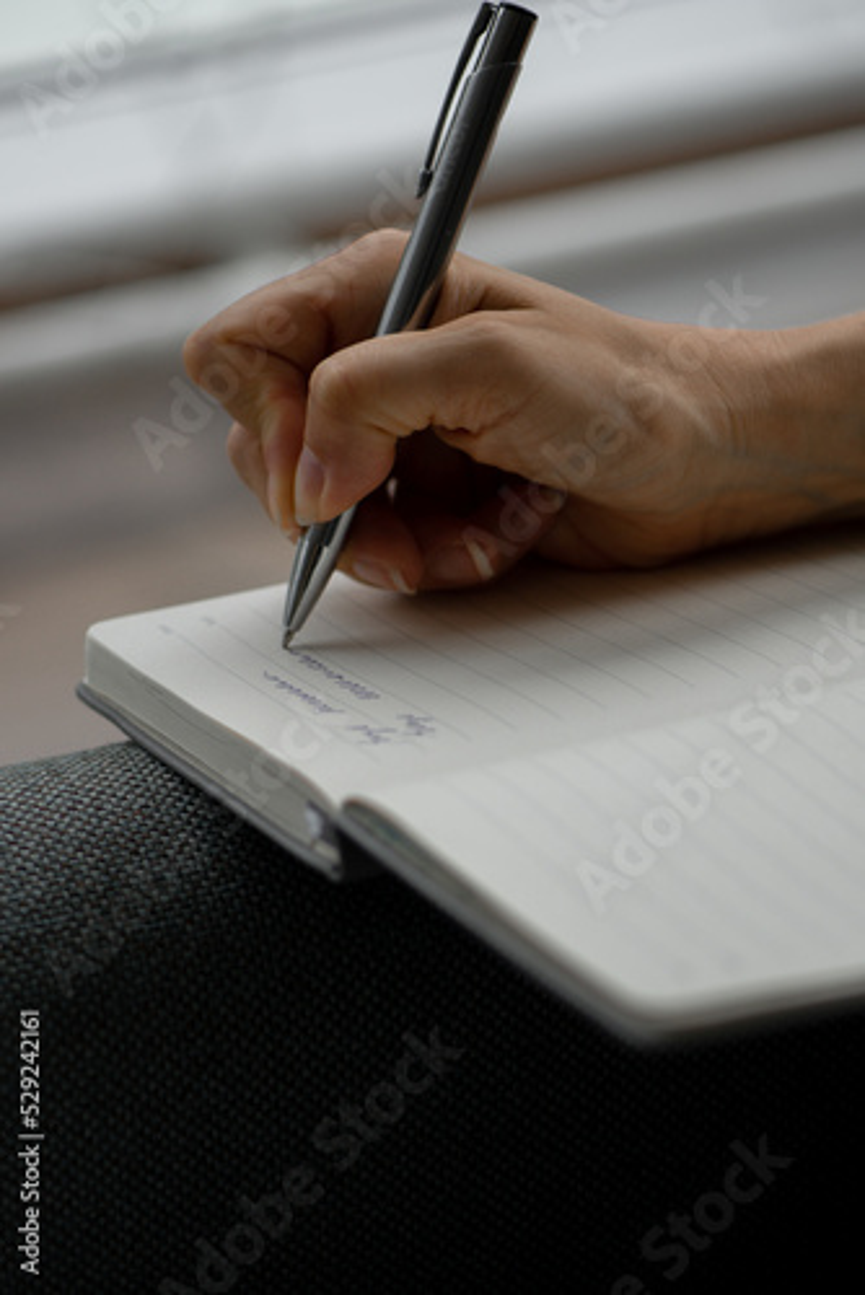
- From this vantage point, how far off is the pen barrel at (454,185), in centimetres? No need to be exact. Digits only.
= 47
